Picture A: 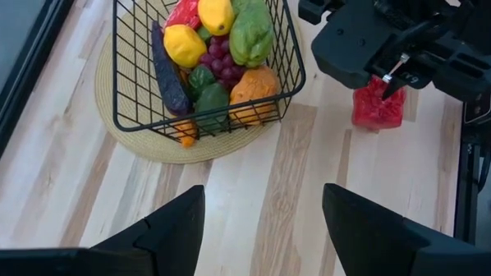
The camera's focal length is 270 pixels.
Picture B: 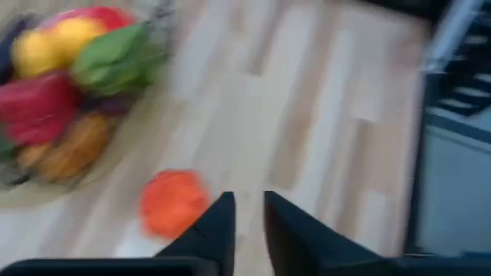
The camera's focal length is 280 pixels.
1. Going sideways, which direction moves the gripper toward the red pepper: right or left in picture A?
Right
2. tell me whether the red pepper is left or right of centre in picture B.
Left
